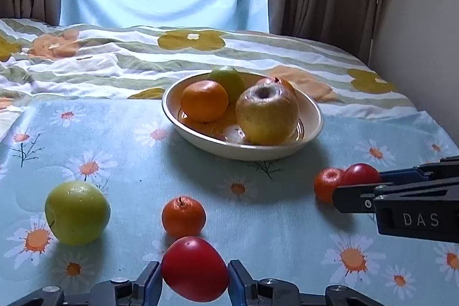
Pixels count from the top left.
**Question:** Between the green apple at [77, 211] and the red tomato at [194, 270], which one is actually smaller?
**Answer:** The red tomato

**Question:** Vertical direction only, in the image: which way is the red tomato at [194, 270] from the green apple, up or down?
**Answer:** Down

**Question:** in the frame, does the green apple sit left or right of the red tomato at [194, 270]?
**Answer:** Left

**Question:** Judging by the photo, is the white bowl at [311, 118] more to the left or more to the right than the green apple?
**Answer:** Right

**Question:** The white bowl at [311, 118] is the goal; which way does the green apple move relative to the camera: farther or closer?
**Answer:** Farther

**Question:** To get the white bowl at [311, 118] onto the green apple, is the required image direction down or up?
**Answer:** Down

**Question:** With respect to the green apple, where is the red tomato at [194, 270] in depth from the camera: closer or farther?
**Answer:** Closer

